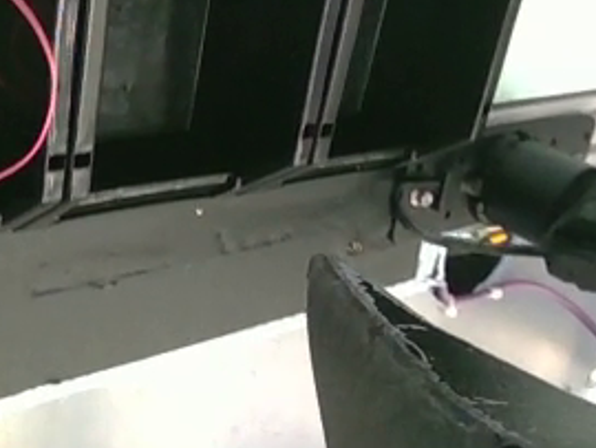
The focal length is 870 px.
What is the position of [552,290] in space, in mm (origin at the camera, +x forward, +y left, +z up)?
(756, -204, -53)

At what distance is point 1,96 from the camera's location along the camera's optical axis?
1.051 ft

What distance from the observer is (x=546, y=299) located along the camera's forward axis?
0.77 m

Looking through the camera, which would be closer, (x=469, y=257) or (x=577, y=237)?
(x=577, y=237)

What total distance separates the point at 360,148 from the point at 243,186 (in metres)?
0.09

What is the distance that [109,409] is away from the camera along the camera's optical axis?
1.593 feet

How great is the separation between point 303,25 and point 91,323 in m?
0.19

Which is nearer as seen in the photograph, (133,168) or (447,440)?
(447,440)

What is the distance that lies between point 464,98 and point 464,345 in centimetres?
37.3

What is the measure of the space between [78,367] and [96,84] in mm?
205

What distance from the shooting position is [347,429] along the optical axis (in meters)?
0.12

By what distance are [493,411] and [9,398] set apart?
393mm

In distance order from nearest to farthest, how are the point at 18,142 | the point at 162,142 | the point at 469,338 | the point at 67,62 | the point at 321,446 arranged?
1. the point at 67,62
2. the point at 18,142
3. the point at 162,142
4. the point at 321,446
5. the point at 469,338

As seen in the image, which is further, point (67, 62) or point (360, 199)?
point (360, 199)

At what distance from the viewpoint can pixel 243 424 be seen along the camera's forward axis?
22.49 inches

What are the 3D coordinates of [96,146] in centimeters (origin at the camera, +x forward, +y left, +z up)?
(39.9, 9.6, 3.6)

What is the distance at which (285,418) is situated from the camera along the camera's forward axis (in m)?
0.60

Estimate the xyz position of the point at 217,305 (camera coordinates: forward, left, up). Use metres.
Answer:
(0.507, 0.048, -0.047)

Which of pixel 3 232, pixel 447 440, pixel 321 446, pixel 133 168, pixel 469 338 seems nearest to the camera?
pixel 447 440

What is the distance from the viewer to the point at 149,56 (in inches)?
15.82

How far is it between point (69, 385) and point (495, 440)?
0.41 metres

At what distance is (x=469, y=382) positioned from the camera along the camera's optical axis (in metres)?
0.10

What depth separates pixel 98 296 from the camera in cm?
44.4
